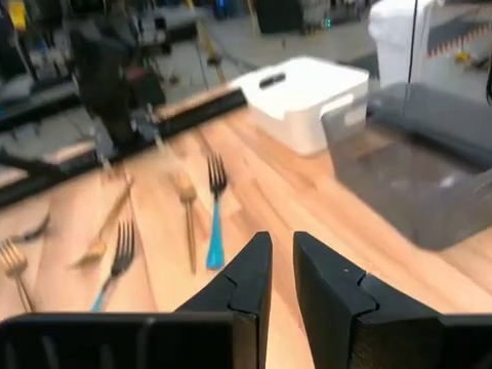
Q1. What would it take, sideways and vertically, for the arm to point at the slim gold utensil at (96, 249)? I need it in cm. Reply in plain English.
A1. Adjust 21.9 cm left and 17.4 cm down.

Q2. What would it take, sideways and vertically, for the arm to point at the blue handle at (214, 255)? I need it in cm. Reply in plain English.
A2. Adjust 5.7 cm left and 14.9 cm down.

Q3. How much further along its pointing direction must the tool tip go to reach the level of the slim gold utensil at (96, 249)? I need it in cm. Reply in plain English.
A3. 28.1 cm along the approach axis.

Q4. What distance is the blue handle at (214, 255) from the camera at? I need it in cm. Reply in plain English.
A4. 37.4 cm.

